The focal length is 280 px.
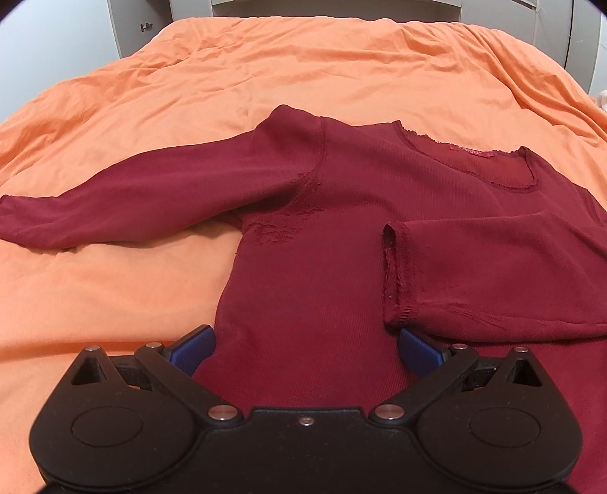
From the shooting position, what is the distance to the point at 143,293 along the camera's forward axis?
6.59 inches

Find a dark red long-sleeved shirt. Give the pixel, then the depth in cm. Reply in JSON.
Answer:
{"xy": [323, 246], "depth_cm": 18.6}

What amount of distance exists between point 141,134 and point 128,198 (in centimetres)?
17.6

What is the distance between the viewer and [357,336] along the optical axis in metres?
0.146

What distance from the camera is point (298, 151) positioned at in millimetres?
243

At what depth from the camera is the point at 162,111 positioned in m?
0.388

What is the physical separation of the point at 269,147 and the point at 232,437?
250 mm

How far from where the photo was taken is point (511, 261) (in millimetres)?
158

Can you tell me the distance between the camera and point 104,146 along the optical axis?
31.0 centimetres

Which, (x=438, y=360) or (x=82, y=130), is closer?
(x=438, y=360)

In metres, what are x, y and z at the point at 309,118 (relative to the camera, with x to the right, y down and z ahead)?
(0.001, -0.140, 0.252)

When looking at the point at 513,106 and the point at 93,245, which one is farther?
the point at 513,106

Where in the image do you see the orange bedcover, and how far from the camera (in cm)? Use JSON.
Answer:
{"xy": [265, 75], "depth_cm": 46.5}

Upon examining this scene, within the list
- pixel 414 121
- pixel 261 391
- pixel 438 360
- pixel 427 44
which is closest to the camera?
pixel 438 360

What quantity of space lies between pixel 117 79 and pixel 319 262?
0.741m

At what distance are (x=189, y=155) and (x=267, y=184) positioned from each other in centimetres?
11.3

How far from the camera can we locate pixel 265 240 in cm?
20.2

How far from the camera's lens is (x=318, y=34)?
1.903ft

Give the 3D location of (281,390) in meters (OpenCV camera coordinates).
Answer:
(-0.013, 0.061, 0.128)
